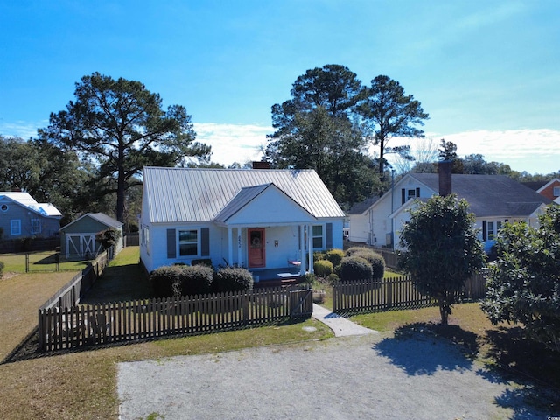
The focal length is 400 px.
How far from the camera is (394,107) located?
2071 inches

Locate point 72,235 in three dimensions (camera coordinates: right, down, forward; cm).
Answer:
(-1732, 215, 3359)

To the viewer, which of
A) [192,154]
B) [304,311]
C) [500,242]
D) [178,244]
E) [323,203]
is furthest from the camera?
[192,154]

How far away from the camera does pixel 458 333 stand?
1184cm

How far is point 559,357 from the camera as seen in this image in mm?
9625

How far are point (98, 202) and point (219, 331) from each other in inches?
1711

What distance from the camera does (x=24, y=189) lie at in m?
54.5

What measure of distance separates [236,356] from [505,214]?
26.6 meters

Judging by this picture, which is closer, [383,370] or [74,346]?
[383,370]

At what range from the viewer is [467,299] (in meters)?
16.3

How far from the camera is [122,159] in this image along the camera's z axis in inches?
1767

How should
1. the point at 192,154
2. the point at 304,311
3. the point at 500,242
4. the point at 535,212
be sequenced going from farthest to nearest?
the point at 192,154
the point at 535,212
the point at 304,311
the point at 500,242

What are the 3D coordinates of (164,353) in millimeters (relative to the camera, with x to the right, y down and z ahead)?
(-2919, 3624, 10148)

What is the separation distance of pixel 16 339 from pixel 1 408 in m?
4.83

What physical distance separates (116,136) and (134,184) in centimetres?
621

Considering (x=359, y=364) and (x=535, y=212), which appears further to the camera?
(x=535, y=212)

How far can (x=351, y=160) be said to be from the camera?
40.3m

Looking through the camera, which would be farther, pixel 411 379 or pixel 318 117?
pixel 318 117

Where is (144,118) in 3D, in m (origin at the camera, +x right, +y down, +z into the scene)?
(-14.99, -10.14, 44.69)

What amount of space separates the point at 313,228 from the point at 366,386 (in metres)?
15.1

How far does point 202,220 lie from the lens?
20234mm

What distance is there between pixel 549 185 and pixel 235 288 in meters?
52.2

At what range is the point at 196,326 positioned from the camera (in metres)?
12.1
